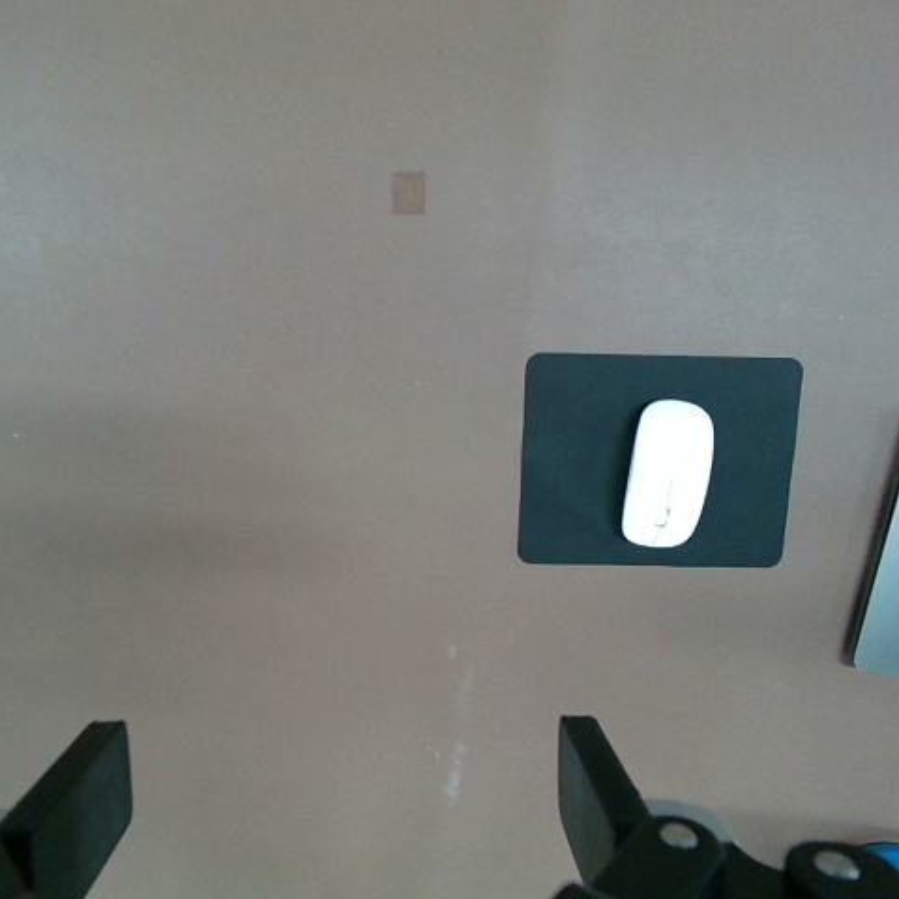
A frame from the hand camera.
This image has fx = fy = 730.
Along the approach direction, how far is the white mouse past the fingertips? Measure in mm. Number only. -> 373
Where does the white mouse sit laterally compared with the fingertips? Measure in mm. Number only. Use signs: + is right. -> 215
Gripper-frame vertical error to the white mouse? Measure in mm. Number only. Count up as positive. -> 39
